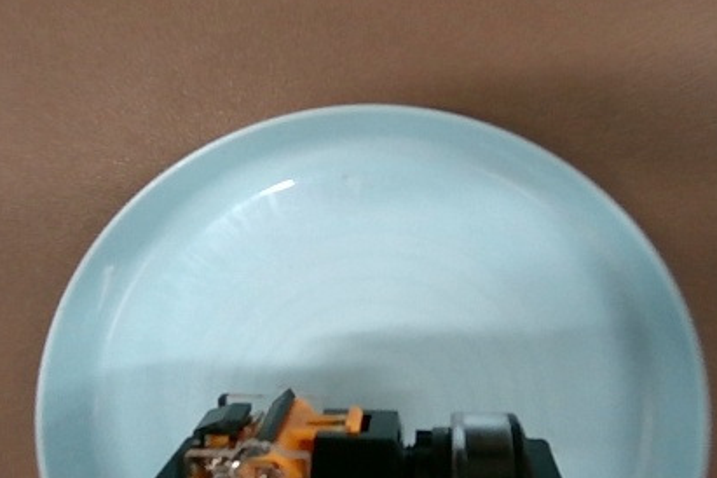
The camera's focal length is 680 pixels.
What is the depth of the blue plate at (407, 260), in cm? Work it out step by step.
True size ≈ 17.1 cm
Opposite edges: (59, 306), (695, 340)
Apparent size = sqrt((695 - 59)^2 + (340 - 306)^2) = 637 px
Depth = focal length * true size / apparent size = 680 * 17.1 / 637 = 18.3 cm
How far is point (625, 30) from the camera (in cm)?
19.0
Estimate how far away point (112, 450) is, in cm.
19.6
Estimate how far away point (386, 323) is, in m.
0.196
